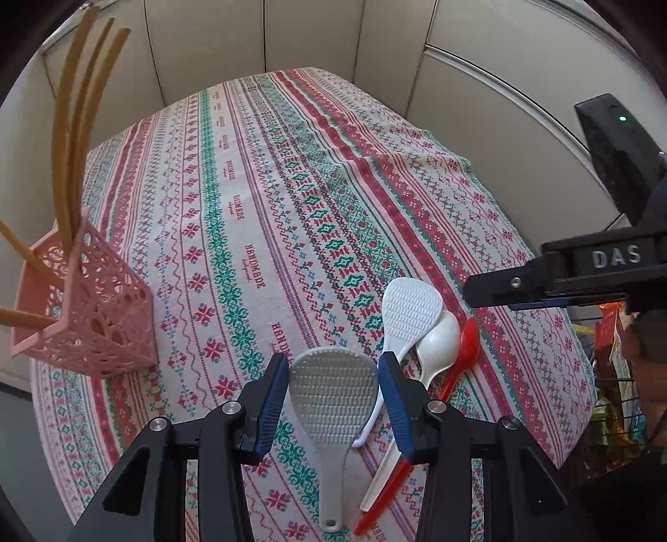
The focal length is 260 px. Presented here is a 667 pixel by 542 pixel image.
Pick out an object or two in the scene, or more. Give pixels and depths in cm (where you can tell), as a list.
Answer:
- white rice paddle (333, 387): 11.6 cm
- red spoon (466, 346): 17.5 cm
- white spoon (439, 346): 16.9 cm
- pink lattice holder (96, 308)

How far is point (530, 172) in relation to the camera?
469 mm

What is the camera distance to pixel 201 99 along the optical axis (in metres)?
0.347

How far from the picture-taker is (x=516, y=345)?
0.190 metres

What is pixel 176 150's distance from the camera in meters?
0.270

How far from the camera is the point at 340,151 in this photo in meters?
0.277

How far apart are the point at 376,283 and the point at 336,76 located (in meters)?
0.498

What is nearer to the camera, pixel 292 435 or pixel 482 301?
pixel 482 301

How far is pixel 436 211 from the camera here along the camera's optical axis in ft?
0.796

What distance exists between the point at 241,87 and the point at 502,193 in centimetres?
72.1

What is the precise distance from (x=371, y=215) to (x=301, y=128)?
0.184 meters

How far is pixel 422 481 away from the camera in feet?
0.460

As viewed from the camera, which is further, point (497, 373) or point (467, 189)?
point (467, 189)

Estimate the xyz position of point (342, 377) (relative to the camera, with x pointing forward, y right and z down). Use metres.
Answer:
(0.117, 0.003, 0.040)

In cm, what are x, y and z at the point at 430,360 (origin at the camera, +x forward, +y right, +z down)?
(16.7, 6.6, 4.7)

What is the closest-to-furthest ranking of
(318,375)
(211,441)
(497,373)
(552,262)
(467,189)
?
(211,441) → (552,262) → (318,375) → (497,373) → (467,189)

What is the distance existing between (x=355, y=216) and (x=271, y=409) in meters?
0.189

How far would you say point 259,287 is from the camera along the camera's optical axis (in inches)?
7.52
